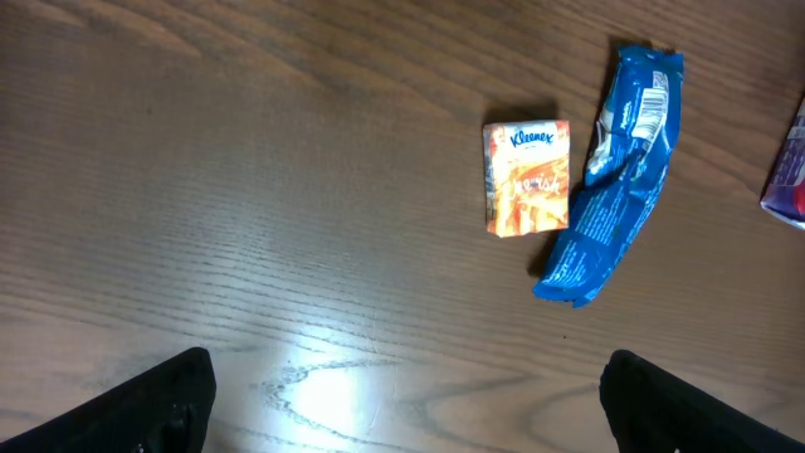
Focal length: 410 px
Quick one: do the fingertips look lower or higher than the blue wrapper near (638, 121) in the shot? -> Lower
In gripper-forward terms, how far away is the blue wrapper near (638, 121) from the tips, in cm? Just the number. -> 20.3
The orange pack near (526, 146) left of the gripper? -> No
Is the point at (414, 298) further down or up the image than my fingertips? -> Up
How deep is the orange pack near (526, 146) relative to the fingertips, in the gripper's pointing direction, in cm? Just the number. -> 18.5
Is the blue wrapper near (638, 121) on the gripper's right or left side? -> right
